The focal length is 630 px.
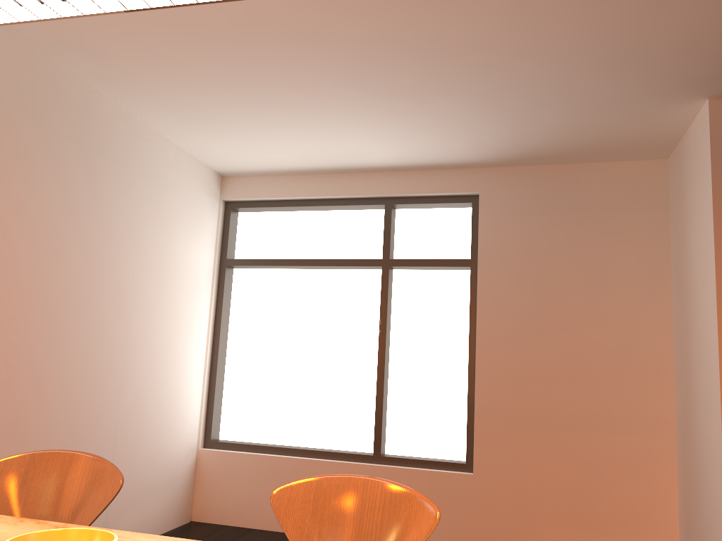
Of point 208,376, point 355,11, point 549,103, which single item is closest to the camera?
point 355,11

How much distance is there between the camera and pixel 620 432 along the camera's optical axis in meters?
4.47

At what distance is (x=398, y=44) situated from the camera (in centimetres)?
326

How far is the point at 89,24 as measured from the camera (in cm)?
322

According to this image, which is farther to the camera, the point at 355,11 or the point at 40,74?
the point at 40,74

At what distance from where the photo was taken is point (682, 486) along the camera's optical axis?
417 cm

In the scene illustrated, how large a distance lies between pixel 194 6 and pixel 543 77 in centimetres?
191

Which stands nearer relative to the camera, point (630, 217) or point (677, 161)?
point (677, 161)

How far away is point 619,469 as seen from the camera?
443 centimetres

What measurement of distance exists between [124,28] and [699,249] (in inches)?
139

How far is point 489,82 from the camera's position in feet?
11.9

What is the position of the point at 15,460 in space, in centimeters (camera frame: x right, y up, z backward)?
(-95, -52, -171)

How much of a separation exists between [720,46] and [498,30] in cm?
112

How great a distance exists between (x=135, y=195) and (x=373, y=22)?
2.24m

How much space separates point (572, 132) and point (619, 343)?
5.16 ft

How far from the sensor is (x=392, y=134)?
450 centimetres

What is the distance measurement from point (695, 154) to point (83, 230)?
3.87 m

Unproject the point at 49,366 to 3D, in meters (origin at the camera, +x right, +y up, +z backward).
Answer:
(-1.81, -0.56, -3.63)

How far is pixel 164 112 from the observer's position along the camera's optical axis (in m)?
4.31

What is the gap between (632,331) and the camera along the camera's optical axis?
15.0 ft

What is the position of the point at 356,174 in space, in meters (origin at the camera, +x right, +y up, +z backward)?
(-0.04, 0.83, -5.38)

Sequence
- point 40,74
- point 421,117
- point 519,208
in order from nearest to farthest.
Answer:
point 40,74 → point 421,117 → point 519,208

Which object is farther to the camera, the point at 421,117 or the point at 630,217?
the point at 630,217
